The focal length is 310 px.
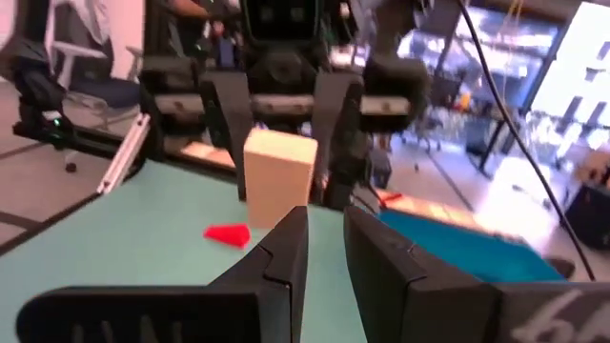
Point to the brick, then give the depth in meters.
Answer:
[278, 176], 0.138 meters

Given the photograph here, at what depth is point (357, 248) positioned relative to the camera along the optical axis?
0.291 ft

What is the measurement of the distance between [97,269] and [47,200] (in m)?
1.85

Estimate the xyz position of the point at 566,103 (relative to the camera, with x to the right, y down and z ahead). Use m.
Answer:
(3.185, -0.790, 3.679)

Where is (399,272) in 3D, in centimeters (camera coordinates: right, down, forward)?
(2.0, 2.1, 6.3)

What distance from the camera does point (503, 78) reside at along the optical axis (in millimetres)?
3653

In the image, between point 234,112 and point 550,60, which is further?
point 550,60

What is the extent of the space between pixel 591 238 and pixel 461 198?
1.02 m

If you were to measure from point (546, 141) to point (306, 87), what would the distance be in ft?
15.69

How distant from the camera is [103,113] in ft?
7.19

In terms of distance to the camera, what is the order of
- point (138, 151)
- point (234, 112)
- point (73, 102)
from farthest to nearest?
point (73, 102)
point (138, 151)
point (234, 112)

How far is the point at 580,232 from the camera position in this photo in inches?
103.67

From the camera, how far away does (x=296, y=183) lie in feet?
0.46

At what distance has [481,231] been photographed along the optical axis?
0.61 m

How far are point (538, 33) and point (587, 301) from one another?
15.015 ft

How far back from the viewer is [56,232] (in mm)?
387

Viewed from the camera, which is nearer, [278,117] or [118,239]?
[278,117]

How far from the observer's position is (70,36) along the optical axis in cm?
211.8
